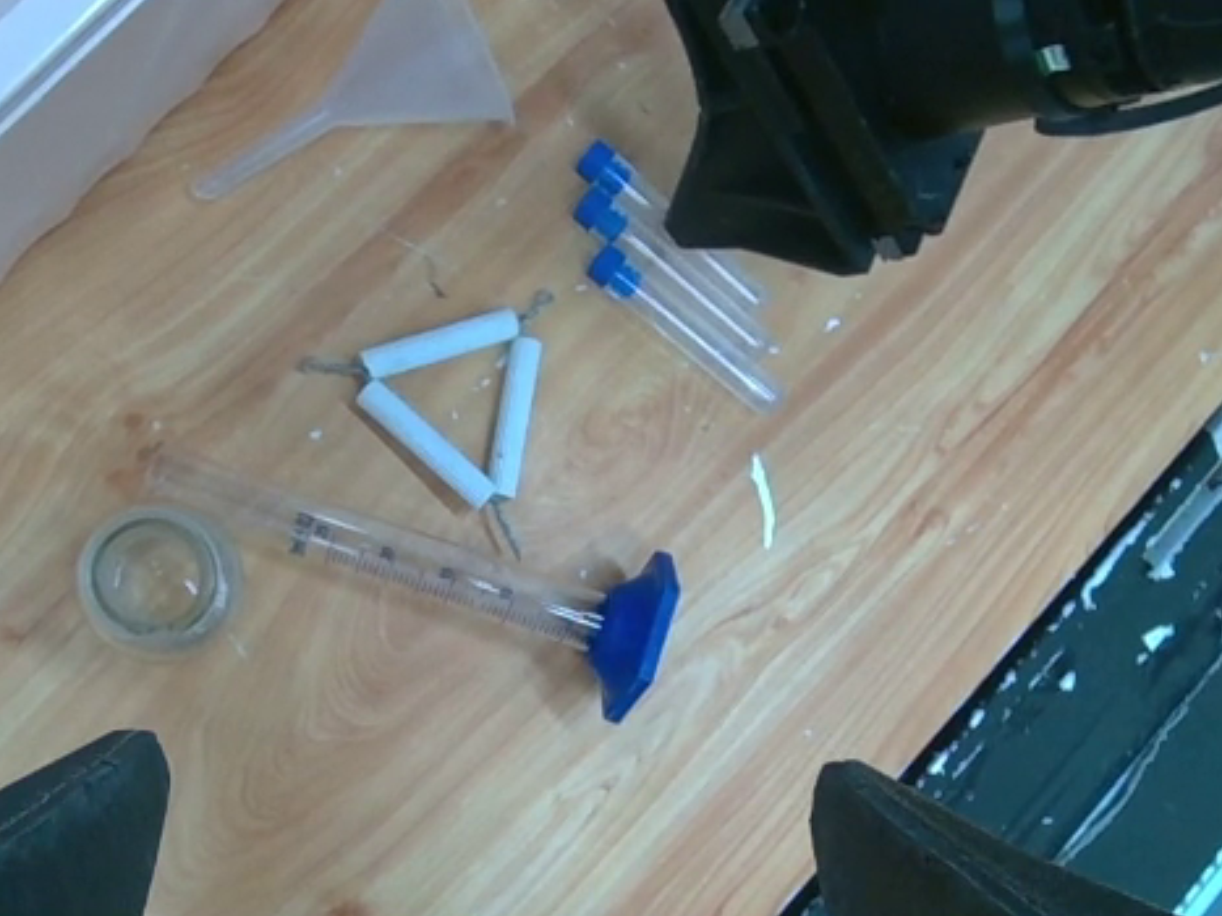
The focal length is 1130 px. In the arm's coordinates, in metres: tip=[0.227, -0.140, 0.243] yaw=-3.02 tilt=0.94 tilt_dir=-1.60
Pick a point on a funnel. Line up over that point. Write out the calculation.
Funnel: pixel (417, 77)
Spot straight below the gripper: (356, 718)
Gap right in the picture ≈ 0.015 m
Gap up in the picture ≈ 0.212 m
Picture right, in the arm's axes = (cos(yaw), sin(yaw)) = (cos(-3.02), sin(-3.02)) = (-0.993, -0.121)
Picture up, in the arm's axes = (-sin(yaw), cos(yaw)) = (0.121, -0.993)
Move = gap right × picture right + gap up × picture up = 0.015 × (-0.993, -0.121) + 0.212 × (0.121, -0.993) = (0.011, -0.212) m
Goal = tip + move = (0.227, -0.140) + (0.011, -0.212) = (0.238, -0.352) m
Length of the move = √(0.011² + (-0.212)²) = 0.212 m
Lined up to begin with (within 0.02 m)? 0.212 ≥ 0.02, so no
